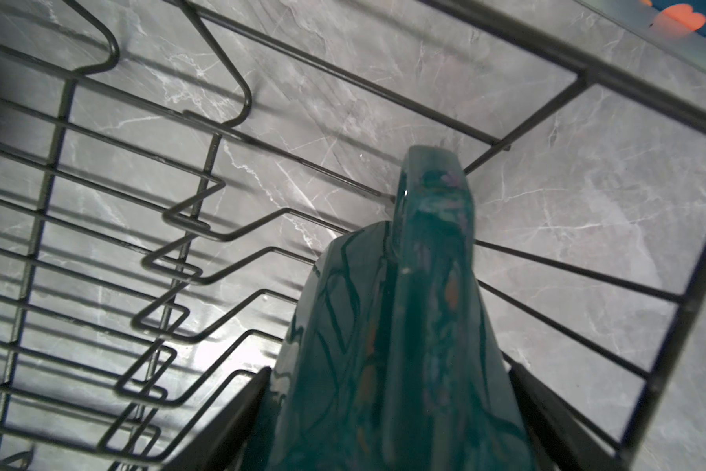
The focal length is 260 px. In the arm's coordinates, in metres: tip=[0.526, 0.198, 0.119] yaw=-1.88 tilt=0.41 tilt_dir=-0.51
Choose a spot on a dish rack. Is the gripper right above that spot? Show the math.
Dish rack: pixel (586, 70)
Where the gripper would land: (373, 296)
Gap right in the picture ≈ 0.051 m
Gap up in the picture ≈ 0.092 m
Picture right, in the arm's axes = (cos(yaw), sin(yaw)) = (cos(-1.88), sin(-1.88)) = (-0.304, -0.953)
Picture up, in the arm's axes = (-sin(yaw), cos(yaw)) = (0.953, -0.304)
Move = gap right * picture right + gap up * picture up = 0.051 * (-0.304, -0.953) + 0.092 * (0.953, -0.304) = (0.072, -0.077) m
Goal = tip + move = (0.526, 0.198) + (0.072, -0.077) = (0.598, 0.121) m
Length of the move = sqrt(0.072^2 + (-0.077)^2) = 0.105 m
Lined up (within 0.02 m)? 0.105 >= 0.02, so no
